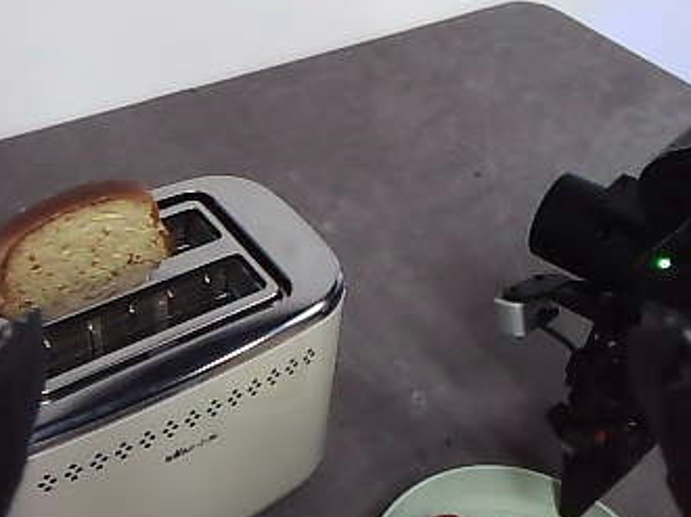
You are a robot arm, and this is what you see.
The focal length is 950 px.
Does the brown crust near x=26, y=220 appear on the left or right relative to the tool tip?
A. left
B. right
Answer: A. left
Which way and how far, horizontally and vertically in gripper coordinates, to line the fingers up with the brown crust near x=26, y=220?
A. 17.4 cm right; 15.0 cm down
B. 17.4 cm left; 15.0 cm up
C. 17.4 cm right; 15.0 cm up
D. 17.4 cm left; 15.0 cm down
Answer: D. 17.4 cm left; 15.0 cm down
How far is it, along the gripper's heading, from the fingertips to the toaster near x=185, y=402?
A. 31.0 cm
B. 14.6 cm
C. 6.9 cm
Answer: A. 31.0 cm
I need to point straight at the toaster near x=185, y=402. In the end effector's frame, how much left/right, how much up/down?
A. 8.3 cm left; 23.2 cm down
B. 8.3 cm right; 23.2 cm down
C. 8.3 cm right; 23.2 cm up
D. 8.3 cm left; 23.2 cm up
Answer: A. 8.3 cm left; 23.2 cm down
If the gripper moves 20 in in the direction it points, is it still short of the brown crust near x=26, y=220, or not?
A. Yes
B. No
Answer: B. No
